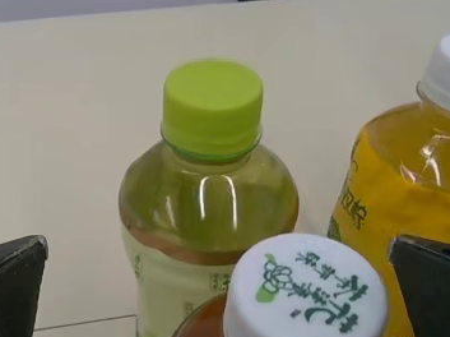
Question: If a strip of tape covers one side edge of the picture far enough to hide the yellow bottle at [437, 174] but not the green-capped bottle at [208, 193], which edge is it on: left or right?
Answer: right

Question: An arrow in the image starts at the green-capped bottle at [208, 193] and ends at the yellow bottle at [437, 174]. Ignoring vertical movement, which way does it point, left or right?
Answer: right

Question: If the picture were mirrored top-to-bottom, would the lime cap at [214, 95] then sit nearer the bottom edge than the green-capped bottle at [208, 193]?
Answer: yes

